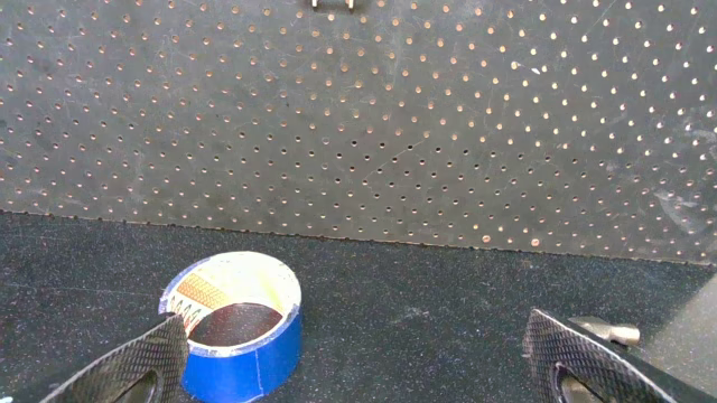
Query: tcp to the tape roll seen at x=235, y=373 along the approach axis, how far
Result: 6.6 centimeters
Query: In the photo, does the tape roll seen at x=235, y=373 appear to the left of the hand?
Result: yes
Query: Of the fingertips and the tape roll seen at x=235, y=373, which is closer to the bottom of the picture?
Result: the tape roll seen at x=235, y=373
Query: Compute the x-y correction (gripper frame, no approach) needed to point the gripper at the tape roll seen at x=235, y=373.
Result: 7.2 centimeters to the left / 11.3 centimeters down
